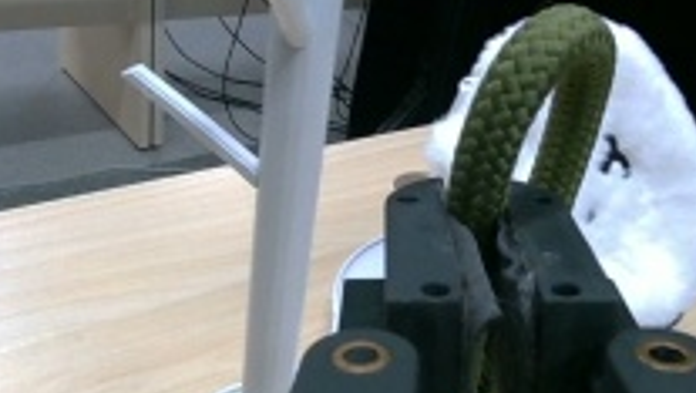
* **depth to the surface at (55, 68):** 214 centimetres
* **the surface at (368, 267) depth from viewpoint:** 42 centimetres
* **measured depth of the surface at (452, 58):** 146 centimetres
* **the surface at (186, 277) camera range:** 41 centimetres
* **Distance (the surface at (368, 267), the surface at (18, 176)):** 142 centimetres
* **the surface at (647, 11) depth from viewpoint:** 115 centimetres
